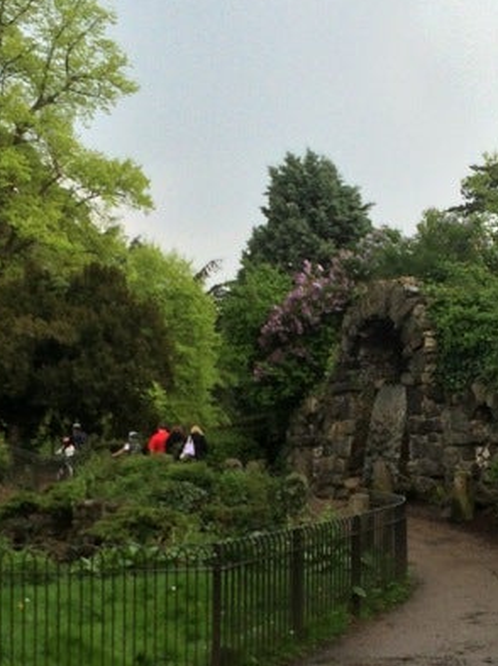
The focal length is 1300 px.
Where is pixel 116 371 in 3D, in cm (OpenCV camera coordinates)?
(-305, 91, 2983)

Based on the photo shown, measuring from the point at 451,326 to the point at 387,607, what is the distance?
1428cm

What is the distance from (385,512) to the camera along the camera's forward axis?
15.2 m

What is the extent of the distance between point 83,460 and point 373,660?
1455 cm

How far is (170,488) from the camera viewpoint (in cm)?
1901

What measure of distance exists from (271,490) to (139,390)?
13.2 metres

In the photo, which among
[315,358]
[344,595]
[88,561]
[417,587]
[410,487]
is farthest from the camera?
[315,358]

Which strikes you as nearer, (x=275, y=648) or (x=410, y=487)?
(x=275, y=648)

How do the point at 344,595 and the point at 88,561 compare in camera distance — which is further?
the point at 344,595

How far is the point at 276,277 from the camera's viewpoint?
41960mm

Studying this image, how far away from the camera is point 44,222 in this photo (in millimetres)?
35413

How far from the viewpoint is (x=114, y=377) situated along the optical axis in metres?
29.8

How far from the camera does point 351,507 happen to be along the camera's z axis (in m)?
21.4

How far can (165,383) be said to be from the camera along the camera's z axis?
32.4 m

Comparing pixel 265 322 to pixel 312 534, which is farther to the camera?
pixel 265 322

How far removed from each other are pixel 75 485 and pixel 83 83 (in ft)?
64.9

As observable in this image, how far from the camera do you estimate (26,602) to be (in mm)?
10564

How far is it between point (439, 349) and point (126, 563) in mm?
18332

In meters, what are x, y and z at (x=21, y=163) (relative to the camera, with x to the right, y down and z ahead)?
(-6.08, -4.47, 35.33)

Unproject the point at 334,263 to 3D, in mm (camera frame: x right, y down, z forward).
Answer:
(2293, -1824, 35352)

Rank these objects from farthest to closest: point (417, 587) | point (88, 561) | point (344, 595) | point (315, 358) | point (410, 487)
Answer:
point (315, 358) → point (410, 487) → point (417, 587) → point (344, 595) → point (88, 561)

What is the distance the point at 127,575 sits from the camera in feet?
34.7

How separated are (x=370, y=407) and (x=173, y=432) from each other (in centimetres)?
484
